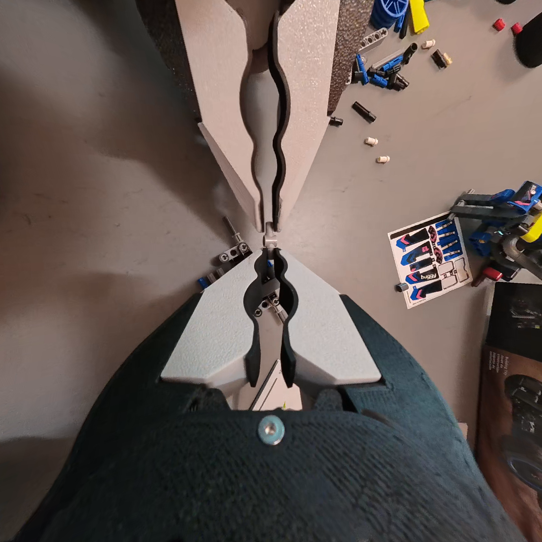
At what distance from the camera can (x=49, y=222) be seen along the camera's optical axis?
162 mm

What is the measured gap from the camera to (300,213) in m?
0.202

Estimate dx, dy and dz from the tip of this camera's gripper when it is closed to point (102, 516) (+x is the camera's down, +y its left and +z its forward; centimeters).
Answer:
(5.6, 2.9, -11.4)

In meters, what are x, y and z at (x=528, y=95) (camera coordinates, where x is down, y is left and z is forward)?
(-0.191, -0.280, 0.248)

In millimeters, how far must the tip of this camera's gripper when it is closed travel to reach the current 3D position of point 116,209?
122

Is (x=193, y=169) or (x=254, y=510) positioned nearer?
(x=254, y=510)

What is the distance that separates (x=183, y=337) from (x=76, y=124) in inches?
7.50

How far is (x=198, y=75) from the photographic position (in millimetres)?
94

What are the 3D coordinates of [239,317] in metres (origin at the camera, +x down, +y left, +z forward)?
(0.017, 0.011, 0.083)

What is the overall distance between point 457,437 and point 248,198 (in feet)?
0.395

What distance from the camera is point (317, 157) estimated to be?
20.2 centimetres

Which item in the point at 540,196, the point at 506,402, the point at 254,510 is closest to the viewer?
the point at 254,510

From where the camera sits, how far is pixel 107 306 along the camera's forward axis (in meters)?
0.172

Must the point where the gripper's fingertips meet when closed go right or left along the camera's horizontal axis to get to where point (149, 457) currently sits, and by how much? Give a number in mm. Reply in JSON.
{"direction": "left", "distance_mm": 24}

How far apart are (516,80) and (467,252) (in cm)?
19.3

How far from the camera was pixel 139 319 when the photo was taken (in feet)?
0.582

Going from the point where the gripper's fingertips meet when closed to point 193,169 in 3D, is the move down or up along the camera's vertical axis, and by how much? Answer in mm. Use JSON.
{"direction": "up", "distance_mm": 67}

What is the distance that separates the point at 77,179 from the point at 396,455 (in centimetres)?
22.9

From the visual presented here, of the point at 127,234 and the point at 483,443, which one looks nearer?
the point at 127,234

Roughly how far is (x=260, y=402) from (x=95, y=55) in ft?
0.968

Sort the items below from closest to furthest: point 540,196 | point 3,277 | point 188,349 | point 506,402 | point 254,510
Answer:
1. point 254,510
2. point 188,349
3. point 3,277
4. point 540,196
5. point 506,402

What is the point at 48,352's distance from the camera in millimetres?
165

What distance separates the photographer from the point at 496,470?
0.753 feet

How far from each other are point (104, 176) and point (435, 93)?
31.0cm

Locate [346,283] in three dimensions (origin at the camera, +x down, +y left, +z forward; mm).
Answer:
(12, -71, 214)

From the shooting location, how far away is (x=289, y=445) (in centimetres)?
4.7

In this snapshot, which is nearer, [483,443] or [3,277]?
[3,277]
